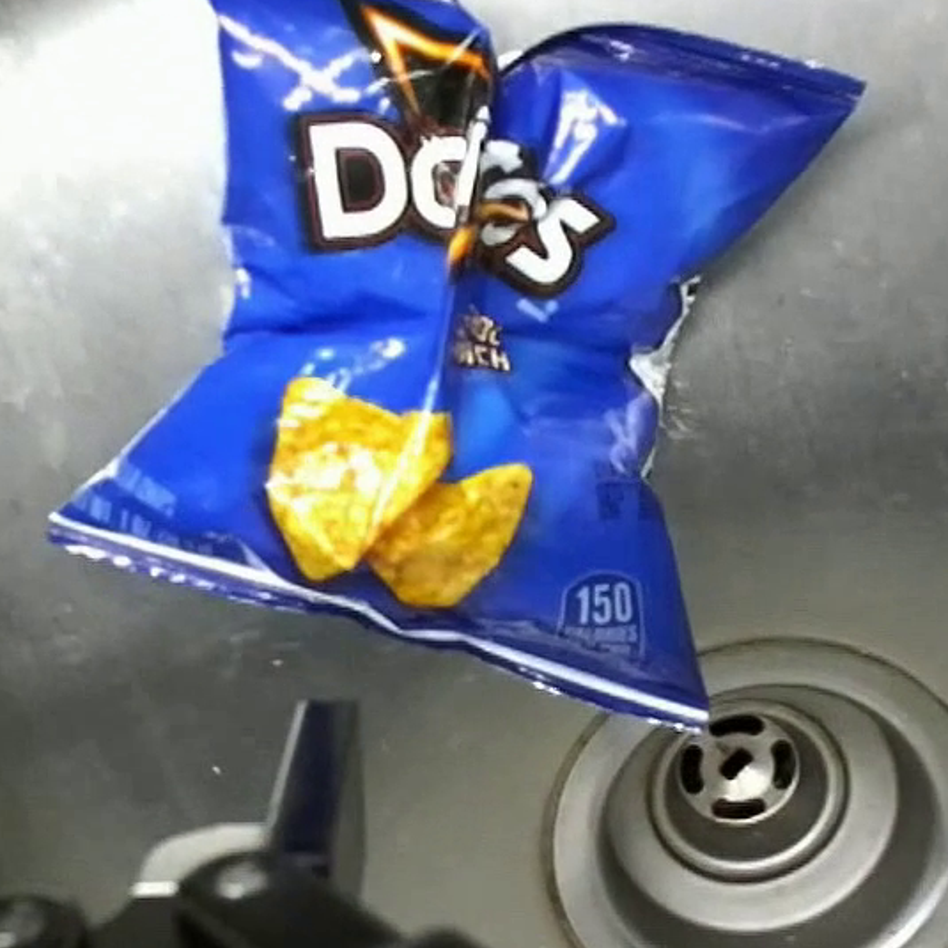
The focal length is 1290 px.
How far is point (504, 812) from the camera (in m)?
0.34
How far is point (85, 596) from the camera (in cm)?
31.2
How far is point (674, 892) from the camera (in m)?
0.37
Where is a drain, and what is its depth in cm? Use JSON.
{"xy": [773, 844], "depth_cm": 36.2}
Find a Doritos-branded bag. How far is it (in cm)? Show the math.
Location: (489, 206)
Opposite edges: (375, 626), (518, 55)
Size in pixels = √((518 − 375)² + (626 − 55)²) = 589 px
Real size ≈ 11.3 cm
Depth = focal length × real size ÷ size in pixels = 1290 × 11.3 ÷ 589 = 24.7 cm
